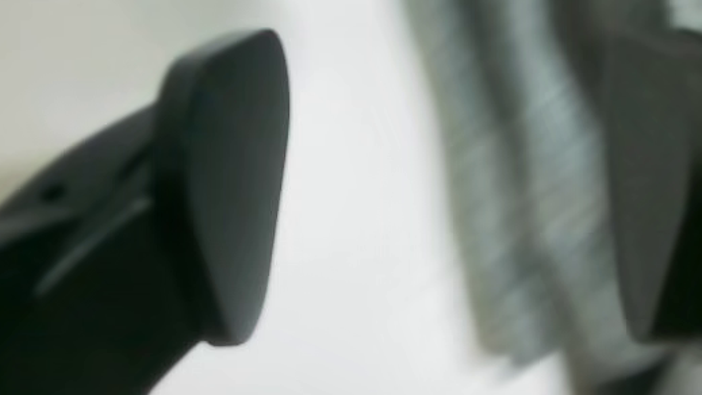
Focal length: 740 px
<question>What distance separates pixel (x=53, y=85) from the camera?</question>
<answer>0.168 m</answer>
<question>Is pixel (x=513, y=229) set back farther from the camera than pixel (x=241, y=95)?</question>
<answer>yes</answer>
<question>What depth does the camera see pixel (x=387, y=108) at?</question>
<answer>0.179 m</answer>
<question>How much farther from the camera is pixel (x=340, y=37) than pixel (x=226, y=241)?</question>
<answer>0.082 m</answer>
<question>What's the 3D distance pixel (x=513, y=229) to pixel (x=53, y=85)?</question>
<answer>0.110 m</answer>
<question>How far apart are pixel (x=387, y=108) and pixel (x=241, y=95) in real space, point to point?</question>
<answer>0.082 m</answer>
